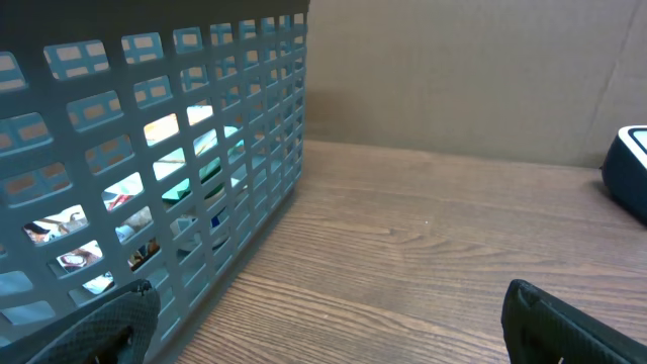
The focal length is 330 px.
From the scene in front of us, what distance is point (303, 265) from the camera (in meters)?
0.376

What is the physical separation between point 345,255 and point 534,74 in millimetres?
429

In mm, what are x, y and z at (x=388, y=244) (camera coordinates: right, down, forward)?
(78, 75, 402)

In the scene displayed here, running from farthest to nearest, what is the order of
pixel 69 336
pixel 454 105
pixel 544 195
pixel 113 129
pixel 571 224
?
pixel 454 105
pixel 544 195
pixel 571 224
pixel 113 129
pixel 69 336

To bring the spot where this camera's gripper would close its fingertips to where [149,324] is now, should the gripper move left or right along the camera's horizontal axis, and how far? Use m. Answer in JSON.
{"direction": "left", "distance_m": 0.048}

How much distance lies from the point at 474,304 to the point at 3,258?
1.133 feet

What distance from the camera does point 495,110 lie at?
1.867ft

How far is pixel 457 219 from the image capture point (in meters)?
0.440

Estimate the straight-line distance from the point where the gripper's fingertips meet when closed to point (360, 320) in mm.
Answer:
235

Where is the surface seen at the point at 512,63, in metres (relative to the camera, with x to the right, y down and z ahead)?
(0.303, -0.194, 0.528)

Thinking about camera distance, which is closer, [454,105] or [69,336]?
[69,336]

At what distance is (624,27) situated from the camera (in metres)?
0.458

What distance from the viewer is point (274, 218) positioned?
1.510ft

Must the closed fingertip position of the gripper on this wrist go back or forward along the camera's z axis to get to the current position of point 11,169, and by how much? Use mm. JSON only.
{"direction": "forward", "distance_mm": 39}

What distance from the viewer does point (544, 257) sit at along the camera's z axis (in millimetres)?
368

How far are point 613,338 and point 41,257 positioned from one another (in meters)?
0.211

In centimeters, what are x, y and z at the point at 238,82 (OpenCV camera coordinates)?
(-7.3, -8.4, 27.5)

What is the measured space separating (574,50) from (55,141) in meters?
0.632

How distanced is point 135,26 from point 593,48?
59.7 centimetres

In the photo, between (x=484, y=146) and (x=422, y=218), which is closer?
(x=422, y=218)

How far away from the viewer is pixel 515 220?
0.431 metres

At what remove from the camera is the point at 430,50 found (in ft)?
1.855

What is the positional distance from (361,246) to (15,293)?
12.41 inches

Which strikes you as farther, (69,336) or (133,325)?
(133,325)

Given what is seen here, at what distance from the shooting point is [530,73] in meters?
0.525

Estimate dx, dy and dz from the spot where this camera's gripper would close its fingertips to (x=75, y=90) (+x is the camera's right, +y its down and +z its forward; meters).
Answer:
(-0.115, -0.077, 0.055)

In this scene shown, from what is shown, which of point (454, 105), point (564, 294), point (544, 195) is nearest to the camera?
point (564, 294)
